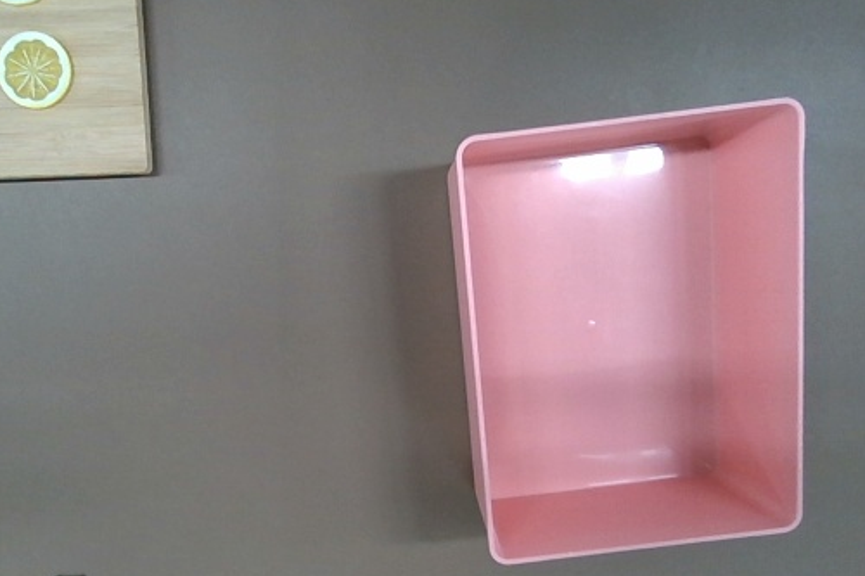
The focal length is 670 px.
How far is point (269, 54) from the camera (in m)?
0.544
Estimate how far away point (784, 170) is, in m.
0.477
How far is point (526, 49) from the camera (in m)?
0.542
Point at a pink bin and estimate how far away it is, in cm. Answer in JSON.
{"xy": [630, 248], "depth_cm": 56.8}
